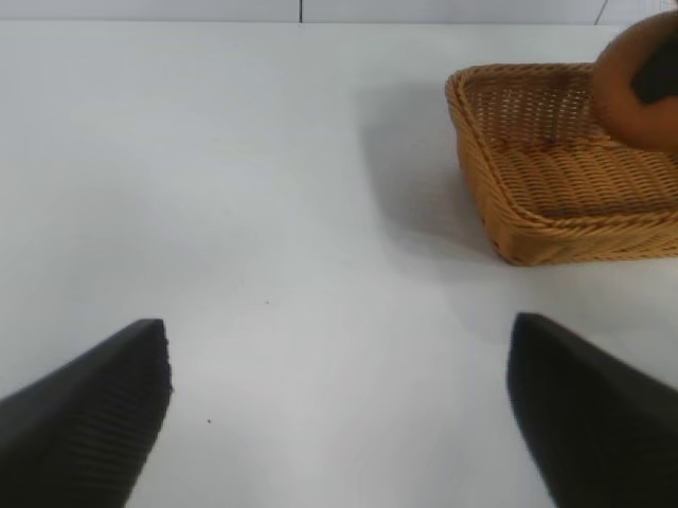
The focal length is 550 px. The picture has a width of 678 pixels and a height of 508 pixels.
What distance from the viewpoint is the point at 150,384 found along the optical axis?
0.368 feet

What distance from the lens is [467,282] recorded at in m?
0.44

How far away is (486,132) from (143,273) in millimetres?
333

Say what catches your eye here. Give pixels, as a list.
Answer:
- basket (531, 213)

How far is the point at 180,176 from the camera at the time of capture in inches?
19.14

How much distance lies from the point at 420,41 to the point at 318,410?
0.47m

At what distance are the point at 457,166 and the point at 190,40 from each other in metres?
0.34

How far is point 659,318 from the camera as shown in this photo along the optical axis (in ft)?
1.41

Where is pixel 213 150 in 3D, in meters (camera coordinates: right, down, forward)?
(-0.124, -0.084, 0.511)

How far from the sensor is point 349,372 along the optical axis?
0.38 meters

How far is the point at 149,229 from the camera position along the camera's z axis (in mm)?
446

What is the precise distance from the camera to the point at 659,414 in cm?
7.7

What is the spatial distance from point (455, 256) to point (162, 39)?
0.42 m

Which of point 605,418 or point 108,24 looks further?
point 108,24

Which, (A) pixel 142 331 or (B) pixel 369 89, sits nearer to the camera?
(A) pixel 142 331

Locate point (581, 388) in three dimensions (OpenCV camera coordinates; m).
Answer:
(0.040, 0.025, 0.093)

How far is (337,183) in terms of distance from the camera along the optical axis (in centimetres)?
49.8

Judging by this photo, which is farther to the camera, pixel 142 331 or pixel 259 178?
pixel 259 178
